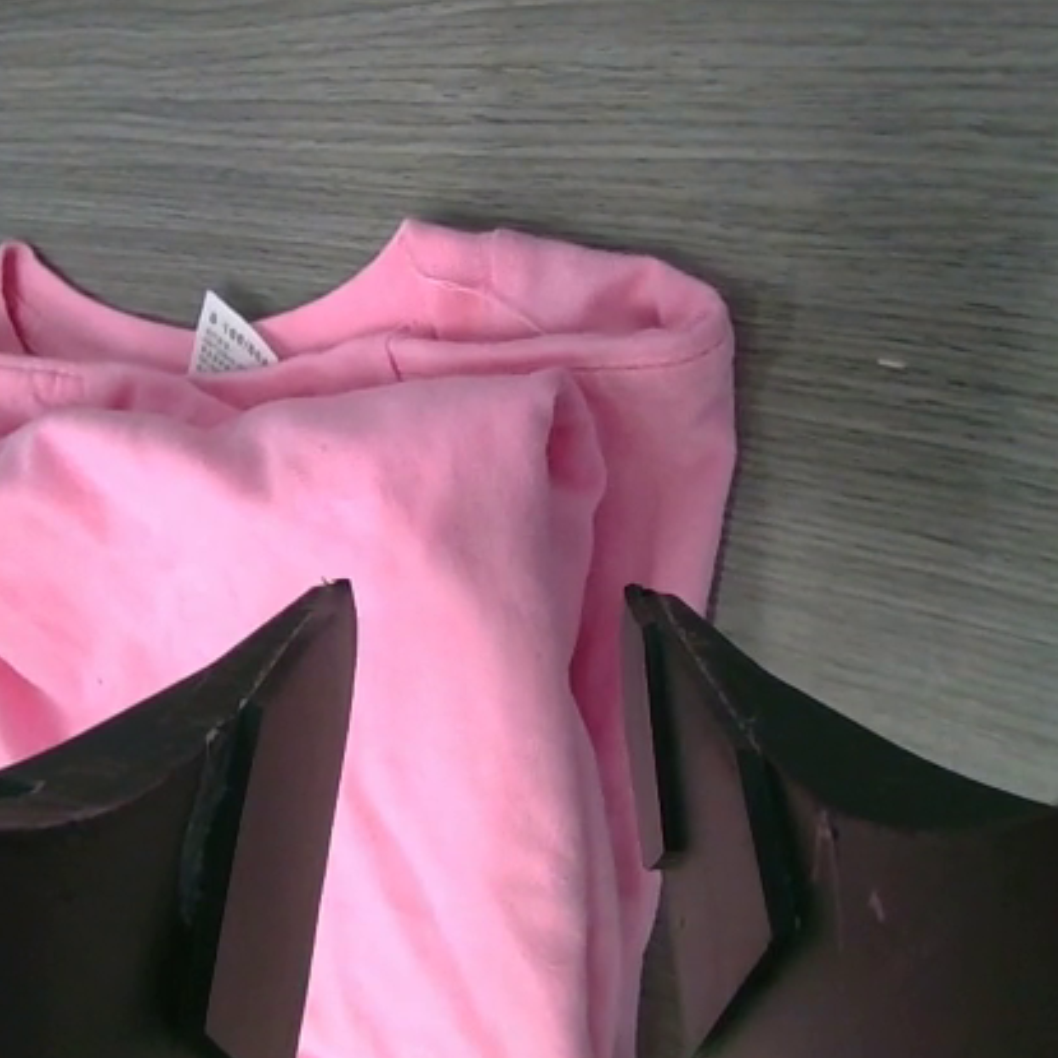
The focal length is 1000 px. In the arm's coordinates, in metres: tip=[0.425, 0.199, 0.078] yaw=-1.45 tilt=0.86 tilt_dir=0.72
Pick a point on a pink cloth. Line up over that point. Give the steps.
Pink cloth: pixel (488, 432)
Going straight down, the gripper lands at: (564, 578)
Offset right in the picture ≈ -0.014 m
Offset up in the picture ≈ 0.024 m
Picture right, in the arm's axes = (cos(yaw), sin(yaw)) = (cos(-1.45), sin(-1.45)) = (0.121, -0.993)
Picture up, in the arm's axes = (-sin(yaw), cos(yaw)) = (0.993, 0.121)
Move = offset right * picture right + offset up * picture up = -0.014 * (0.121, -0.993) + 0.024 * (0.993, 0.121) = (0.022, 0.017) m
New position = tip + move = (0.425, 0.199) + (0.022, 0.017) = (0.447, 0.216) m
Length of the move = sqrt(0.022^2 + 0.017^2) = 0.028 m
Lined up before the move (within 0.02 m)? 0.028 >= 0.02, so no
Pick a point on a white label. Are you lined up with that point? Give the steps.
White label: pixel (228, 342)
Going straight down, the gripper lands at: (564, 578)
Offset right in the picture ≈ -0.111 m
Offset up in the picture ≈ 0.035 m
Picture right, in the arm's axes = (cos(yaw), sin(yaw)) = (cos(-1.45), sin(-1.45)) = (0.121, -0.993)
Picture up, in the arm's axes = (-sin(yaw), cos(yaw)) = (0.993, 0.121)
Move = offset right * picture right + offset up * picture up = -0.111 * (0.121, -0.993) + 0.035 * (0.993, 0.121) = (0.021, 0.114) m
New position = tip + move = (0.425, 0.199) + (0.021, 0.114) = (0.446, 0.313) m
Length of the move = sqrt(0.021^2 + 0.114^2) = 0.116 m
Lined up (within 0.02 m)? 0.116 >= 0.02, so no
